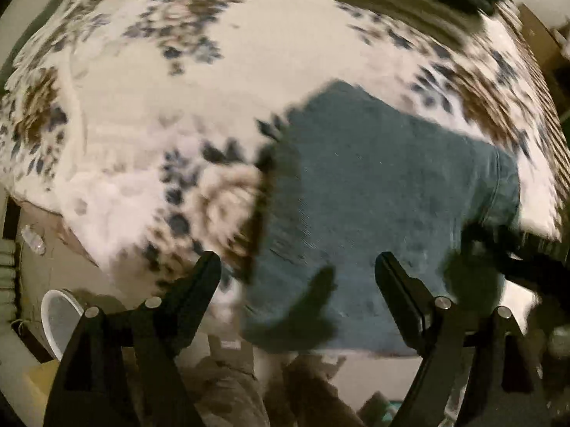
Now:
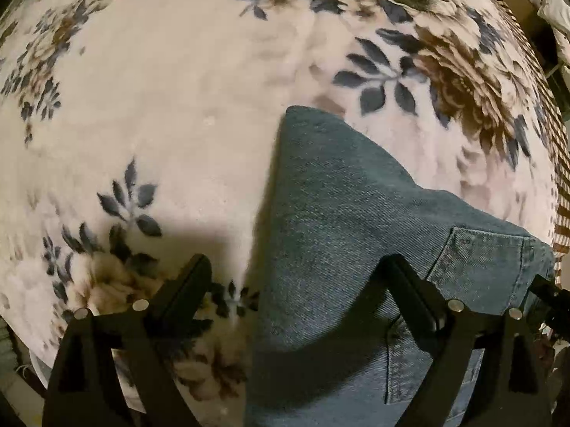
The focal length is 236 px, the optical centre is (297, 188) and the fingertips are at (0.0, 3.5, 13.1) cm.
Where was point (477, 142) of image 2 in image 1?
[488, 137]
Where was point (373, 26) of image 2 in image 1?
[428, 60]
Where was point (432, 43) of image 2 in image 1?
[463, 75]
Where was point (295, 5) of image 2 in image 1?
[384, 39]
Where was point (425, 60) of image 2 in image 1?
[458, 85]
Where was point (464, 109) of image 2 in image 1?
[481, 117]
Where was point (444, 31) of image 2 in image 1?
[471, 67]
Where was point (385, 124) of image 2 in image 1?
[436, 116]
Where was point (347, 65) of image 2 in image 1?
[414, 80]
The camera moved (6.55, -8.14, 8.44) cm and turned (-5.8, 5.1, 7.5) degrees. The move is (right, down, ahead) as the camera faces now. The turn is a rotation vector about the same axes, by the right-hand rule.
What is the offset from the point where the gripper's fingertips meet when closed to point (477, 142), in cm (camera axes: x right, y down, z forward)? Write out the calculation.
Same point in image 1: (488, 137)
Lens distortion: too large to triangulate
Depth: about 15.8 cm
Right of the camera: about 15.7 cm
Down from the camera: about -4.0 cm
Offset = (right, down, depth) - fingertips = (15.7, -4.0, 15.8) - (0.0, 3.5, 13.1) = (15.7, -7.5, 2.7) cm
Between the fingers? no
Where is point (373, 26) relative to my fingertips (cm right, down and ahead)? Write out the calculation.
Same point in image 1: (428, 60)
Lens distortion: too large to triangulate
Depth: about 15.9 cm
Right of the camera: about 6.5 cm
Down from the camera: about -13.8 cm
Offset = (right, down, depth) - fingertips = (6.5, -13.8, 15.9) - (0.0, 3.5, 13.1) = (6.5, -17.3, 2.8) cm
Between the fingers? no
